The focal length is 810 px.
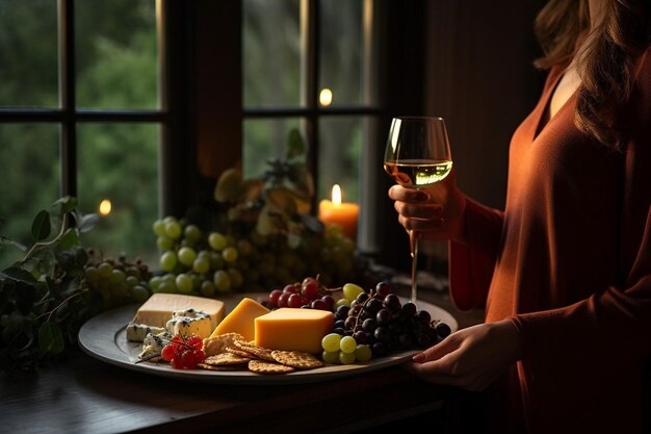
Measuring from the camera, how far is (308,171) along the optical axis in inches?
78.9

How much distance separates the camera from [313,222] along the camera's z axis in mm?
1843

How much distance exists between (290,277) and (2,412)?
799mm

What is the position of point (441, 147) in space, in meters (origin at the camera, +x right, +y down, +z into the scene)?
(0.19, -0.11, 1.33)

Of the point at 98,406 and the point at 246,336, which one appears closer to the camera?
the point at 98,406

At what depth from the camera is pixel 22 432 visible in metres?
1.02

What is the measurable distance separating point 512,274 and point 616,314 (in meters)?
0.30

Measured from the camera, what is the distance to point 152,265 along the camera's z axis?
2.00 metres

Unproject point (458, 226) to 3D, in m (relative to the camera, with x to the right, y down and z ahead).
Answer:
(0.26, 0.02, 1.59)

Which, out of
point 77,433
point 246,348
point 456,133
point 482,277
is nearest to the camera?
point 77,433

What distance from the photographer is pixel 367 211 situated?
2309 mm

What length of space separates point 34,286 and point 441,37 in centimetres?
128

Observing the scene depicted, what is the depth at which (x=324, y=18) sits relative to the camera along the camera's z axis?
2172 mm

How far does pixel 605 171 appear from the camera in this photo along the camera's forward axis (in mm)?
1310

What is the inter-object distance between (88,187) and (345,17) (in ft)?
12.5

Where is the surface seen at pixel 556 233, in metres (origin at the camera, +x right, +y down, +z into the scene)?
(0.39, 0.03, 1.36)

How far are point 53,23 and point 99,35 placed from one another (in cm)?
347

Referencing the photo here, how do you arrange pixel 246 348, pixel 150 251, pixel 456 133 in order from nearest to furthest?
pixel 246 348
pixel 456 133
pixel 150 251

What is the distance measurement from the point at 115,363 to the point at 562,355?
670 mm

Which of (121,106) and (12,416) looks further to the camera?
(121,106)

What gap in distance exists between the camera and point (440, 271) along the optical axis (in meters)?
2.23

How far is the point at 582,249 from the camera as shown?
4.42ft

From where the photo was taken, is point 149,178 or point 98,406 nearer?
point 98,406
